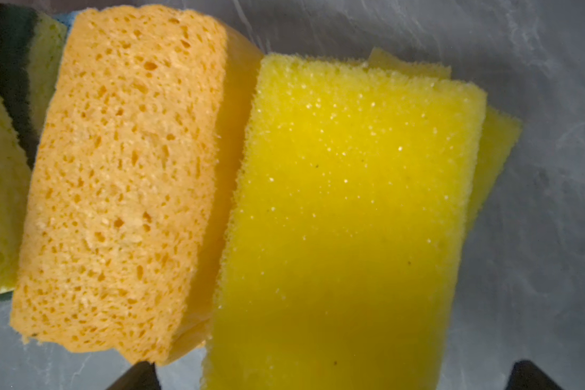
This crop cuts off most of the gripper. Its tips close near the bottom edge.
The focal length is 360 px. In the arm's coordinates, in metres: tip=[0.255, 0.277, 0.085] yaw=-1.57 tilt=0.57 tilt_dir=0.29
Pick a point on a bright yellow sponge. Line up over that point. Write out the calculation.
Bright yellow sponge: at (341, 257)
Going straight down, the gripper lands at: (337, 371)
Offset right in the picture ≈ 0.001 m
Offset up in the picture ≈ 0.029 m
Picture right, in the arm's axes = (cos(yaw), sin(yaw)) = (cos(-1.57), sin(-1.57)) = (0.001, -1.000)
Picture up, in the arm's axes = (-sin(yaw), cos(yaw)) = (1.000, 0.001)
Move = offset right × picture right + offset up × picture up = 0.001 × (0.001, -1.000) + 0.029 × (1.000, 0.001) = (0.029, -0.001) m
Target = tip + move = (0.255, 0.277) + (0.029, -0.001) = (0.284, 0.276) m
Distance to move = √(0.029² + (-0.001)²) = 0.029 m
Lined up already (within 0.02 m)? 0.029 ≥ 0.02, so no
